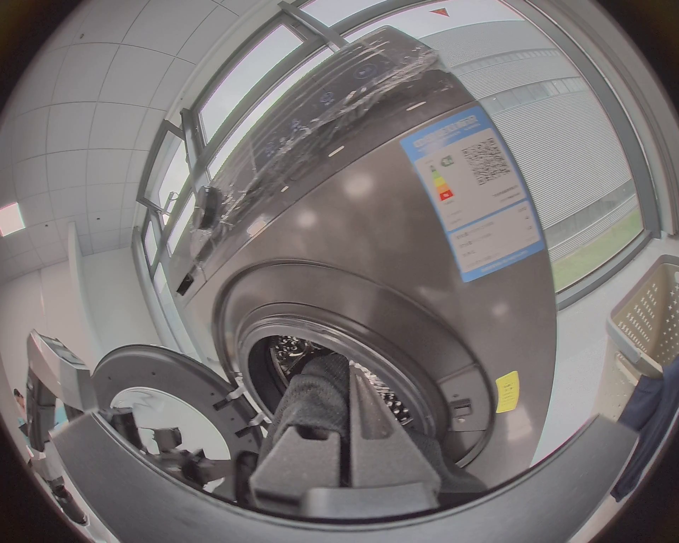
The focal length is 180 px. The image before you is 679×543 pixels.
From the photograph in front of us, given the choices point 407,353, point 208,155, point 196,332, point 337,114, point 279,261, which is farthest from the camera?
point 208,155

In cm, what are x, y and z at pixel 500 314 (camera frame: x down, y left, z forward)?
(3.2, -11.9, 10.7)

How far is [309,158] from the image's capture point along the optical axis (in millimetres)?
135

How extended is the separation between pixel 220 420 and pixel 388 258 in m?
0.432

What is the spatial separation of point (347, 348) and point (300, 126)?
0.208m

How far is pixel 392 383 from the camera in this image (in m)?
0.162

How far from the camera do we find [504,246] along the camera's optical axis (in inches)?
3.85

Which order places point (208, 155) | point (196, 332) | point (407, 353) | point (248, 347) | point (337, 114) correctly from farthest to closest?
1. point (208, 155)
2. point (196, 332)
3. point (248, 347)
4. point (407, 353)
5. point (337, 114)

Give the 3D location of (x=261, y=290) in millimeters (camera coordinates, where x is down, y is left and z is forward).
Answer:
(24, 96, 212)

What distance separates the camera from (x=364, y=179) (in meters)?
0.125

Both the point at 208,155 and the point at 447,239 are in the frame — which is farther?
the point at 208,155

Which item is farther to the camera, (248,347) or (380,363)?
(248,347)

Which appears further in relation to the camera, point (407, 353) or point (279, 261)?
point (279, 261)

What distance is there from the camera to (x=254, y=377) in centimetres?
29.4

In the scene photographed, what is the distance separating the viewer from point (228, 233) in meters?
0.195

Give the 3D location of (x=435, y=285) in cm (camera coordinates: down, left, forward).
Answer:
(1.1, -6.9, 12.5)

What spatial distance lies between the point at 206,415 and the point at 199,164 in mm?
1928

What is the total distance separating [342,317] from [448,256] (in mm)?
108

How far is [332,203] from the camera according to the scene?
140 millimetres

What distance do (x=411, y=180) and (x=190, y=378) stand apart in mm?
455

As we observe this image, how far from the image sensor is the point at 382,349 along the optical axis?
0.164 m

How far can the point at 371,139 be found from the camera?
0.115m

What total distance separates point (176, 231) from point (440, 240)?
2.767m
